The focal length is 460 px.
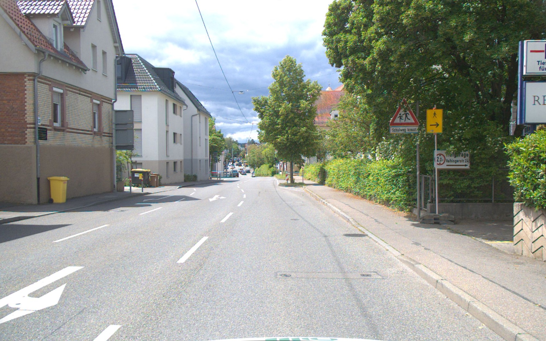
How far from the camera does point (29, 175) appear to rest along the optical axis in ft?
60.9

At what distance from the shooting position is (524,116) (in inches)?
310

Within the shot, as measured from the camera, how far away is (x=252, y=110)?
138 ft

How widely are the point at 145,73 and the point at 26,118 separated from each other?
23657 mm

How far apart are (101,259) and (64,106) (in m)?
15.7

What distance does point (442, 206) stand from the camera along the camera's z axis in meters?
12.5

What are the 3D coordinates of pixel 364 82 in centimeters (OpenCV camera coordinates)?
(228, -211, 1196)

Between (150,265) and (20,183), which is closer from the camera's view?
(150,265)

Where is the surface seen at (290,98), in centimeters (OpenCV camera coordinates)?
(116, -593, 4126)

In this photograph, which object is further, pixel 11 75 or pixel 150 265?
pixel 11 75

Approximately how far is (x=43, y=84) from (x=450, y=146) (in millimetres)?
16267

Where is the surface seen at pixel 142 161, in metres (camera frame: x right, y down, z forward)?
(-11.83, -0.52, 40.35)

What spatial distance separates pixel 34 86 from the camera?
61.0 feet

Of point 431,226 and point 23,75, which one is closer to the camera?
point 431,226

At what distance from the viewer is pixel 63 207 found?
18288 millimetres

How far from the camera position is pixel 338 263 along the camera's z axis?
757 cm

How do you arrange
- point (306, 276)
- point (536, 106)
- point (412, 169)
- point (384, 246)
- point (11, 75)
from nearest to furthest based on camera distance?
1. point (306, 276)
2. point (536, 106)
3. point (384, 246)
4. point (412, 169)
5. point (11, 75)

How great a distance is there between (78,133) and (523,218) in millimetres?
20525

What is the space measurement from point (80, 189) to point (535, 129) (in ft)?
67.4

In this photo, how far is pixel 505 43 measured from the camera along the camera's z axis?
30.9 ft

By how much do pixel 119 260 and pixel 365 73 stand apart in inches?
298

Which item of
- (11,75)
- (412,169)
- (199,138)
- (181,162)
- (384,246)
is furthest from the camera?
(199,138)

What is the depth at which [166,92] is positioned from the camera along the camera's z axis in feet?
140
